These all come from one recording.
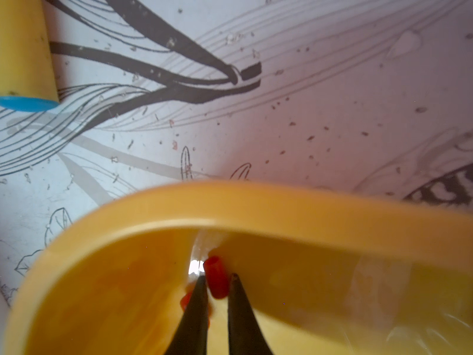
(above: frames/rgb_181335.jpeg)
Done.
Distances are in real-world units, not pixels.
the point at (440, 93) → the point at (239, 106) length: 7.3 centimeters.
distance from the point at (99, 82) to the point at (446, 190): 15.8 centimeters.
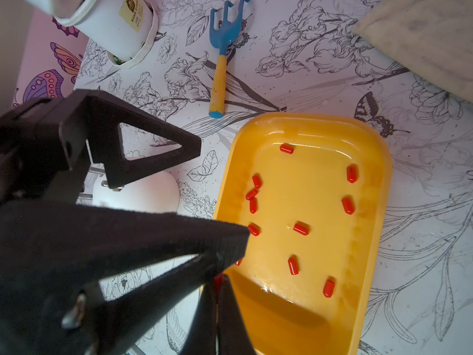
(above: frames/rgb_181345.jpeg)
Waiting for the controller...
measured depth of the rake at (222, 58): 34.6 centimeters.
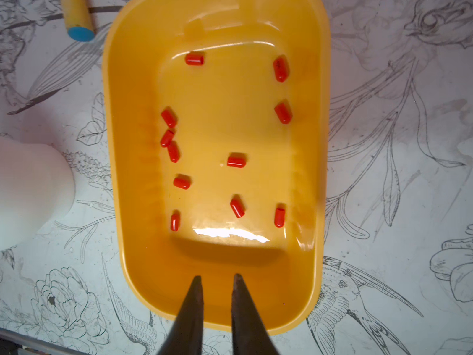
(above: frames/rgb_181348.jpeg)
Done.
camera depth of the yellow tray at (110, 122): 15.3 centimeters.
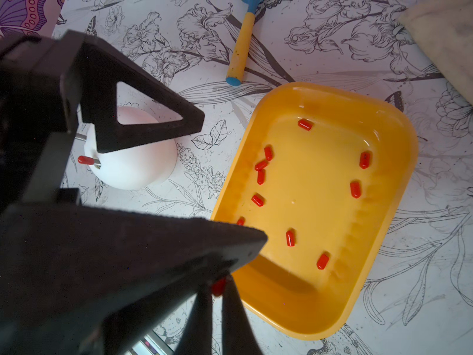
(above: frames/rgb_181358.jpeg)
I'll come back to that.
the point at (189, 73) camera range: 35.1 centimeters.
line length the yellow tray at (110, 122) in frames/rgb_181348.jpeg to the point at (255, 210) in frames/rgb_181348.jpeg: 15.5 centimeters.
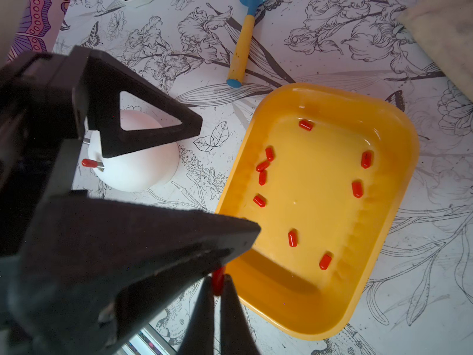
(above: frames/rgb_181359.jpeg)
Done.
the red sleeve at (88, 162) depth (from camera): 23.0 centimeters.
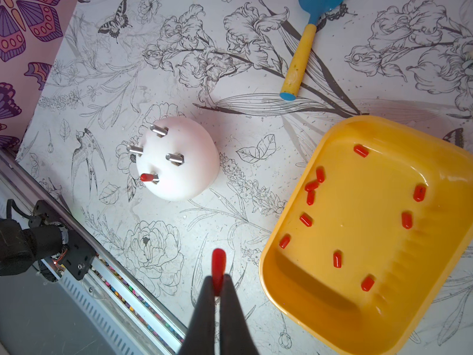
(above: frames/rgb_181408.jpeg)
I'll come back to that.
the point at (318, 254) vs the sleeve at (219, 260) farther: The point at (318, 254).
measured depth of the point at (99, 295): 38.8 centimeters.
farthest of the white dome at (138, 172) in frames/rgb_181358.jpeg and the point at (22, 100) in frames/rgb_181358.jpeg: The white dome at (138, 172) in frames/rgb_181358.jpeg.
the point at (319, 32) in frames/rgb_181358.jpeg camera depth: 30.2 centimeters.
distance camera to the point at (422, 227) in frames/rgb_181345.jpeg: 23.9 centimeters.
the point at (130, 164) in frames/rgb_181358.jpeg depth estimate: 25.1 centimeters.
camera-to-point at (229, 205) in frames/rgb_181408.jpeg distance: 34.2 centimeters.
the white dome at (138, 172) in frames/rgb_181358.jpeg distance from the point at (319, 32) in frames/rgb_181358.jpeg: 32.2 centimeters.
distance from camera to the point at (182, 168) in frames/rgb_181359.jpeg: 34.3 centimeters.
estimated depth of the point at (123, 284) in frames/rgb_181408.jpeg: 38.2 centimeters.
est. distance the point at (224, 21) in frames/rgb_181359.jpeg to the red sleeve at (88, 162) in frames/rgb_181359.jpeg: 31.1 centimeters.
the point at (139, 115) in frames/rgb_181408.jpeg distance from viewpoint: 38.1 centimeters.
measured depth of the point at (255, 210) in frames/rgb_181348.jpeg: 21.2 centimeters.
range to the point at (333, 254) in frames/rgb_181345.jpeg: 25.8 centimeters.
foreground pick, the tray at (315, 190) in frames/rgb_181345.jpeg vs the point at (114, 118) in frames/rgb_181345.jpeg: The point at (114, 118) in frames/rgb_181345.jpeg.
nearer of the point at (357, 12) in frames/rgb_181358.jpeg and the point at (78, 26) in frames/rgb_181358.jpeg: The point at (357, 12) in frames/rgb_181358.jpeg.
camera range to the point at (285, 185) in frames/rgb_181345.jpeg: 29.1 centimeters.
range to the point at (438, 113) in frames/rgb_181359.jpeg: 26.1 centimeters.
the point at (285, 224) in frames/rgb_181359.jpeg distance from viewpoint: 28.9 centimeters.
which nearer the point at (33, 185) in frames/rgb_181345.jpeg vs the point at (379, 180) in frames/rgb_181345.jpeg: The point at (33, 185) in frames/rgb_181345.jpeg.
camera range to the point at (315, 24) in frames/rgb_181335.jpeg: 8.1 centimeters.
